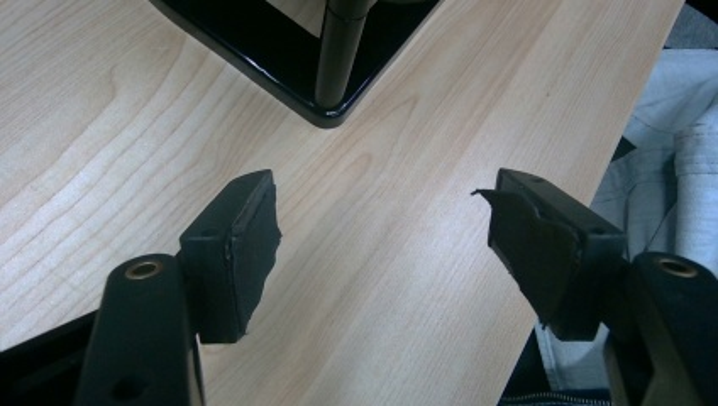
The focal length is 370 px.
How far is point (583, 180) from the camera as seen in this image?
8.94 inches

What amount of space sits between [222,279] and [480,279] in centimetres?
15.7

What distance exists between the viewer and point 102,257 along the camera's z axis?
0.165 metres

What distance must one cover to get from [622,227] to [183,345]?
12.46 inches

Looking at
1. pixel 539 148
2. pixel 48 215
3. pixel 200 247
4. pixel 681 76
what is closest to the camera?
pixel 200 247

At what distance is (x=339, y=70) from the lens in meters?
0.163

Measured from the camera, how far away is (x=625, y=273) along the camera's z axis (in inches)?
2.71

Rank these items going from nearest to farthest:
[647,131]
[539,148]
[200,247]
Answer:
[200,247] < [539,148] < [647,131]

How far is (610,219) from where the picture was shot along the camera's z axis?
286mm

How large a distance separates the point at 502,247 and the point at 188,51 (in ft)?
0.628

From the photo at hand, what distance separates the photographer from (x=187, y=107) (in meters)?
0.191

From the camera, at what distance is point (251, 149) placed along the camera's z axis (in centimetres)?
19.2

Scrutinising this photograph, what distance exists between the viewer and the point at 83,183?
0.172 metres

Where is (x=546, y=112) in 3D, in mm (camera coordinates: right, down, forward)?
(122, -58, 236)

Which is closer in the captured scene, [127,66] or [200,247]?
[200,247]

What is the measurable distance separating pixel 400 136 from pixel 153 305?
17.0cm

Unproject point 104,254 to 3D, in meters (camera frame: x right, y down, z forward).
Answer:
(-0.115, 0.024, 0.166)

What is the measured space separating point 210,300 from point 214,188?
11.9 cm

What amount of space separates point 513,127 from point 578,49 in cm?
9.0

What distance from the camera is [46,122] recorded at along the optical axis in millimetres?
176

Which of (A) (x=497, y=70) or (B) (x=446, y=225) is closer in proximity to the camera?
(B) (x=446, y=225)

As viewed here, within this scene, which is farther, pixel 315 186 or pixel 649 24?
pixel 649 24

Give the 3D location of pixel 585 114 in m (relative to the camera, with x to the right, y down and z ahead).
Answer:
(0.152, -0.059, 0.242)
